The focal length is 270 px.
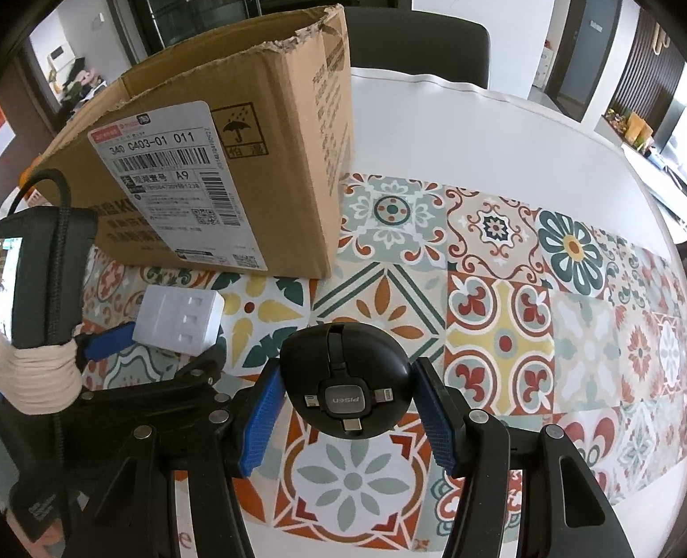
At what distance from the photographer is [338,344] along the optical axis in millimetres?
102

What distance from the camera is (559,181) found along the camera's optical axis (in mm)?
236

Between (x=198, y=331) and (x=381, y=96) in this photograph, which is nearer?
(x=198, y=331)

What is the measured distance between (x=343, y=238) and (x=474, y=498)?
0.189 meters

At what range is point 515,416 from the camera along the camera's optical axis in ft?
0.457

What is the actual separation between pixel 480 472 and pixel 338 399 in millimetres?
62

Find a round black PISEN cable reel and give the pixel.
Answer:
[346, 378]

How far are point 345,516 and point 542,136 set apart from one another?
48.4 cm

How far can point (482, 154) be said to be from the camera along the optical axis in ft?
0.834

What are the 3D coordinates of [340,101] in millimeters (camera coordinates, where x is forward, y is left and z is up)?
(149, 2, 114)

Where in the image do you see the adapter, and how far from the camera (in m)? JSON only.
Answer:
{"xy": [180, 318], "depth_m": 0.170}

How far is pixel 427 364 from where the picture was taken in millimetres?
101

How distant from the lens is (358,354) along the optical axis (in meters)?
0.100

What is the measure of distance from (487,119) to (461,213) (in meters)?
0.207

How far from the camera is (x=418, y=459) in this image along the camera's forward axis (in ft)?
0.443

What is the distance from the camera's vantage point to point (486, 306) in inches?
6.94

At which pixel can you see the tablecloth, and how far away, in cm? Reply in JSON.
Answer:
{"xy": [522, 321], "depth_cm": 16.9}

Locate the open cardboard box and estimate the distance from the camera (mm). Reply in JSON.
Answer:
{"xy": [237, 165], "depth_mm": 98}

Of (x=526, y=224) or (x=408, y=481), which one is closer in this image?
(x=408, y=481)

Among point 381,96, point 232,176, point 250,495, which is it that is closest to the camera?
point 232,176

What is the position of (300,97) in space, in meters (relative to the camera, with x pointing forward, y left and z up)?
(0.078, 0.015, 0.062)
